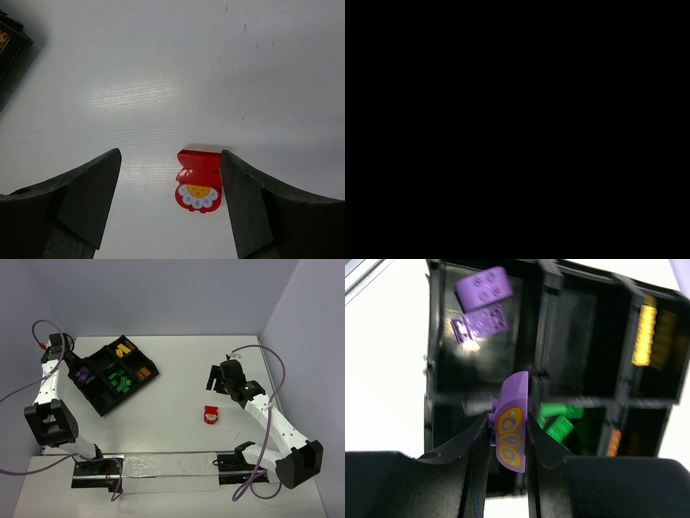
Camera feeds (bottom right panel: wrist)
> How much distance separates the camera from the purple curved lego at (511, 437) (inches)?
5.0 inches.
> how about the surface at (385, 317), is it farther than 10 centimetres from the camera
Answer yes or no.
Yes.
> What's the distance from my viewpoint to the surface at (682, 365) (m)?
0.318 metres.
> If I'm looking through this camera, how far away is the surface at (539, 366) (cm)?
23.3 centimetres.
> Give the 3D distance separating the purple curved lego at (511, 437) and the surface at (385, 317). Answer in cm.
22.7 centimetres.
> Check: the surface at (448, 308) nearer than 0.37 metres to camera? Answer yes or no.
Yes.
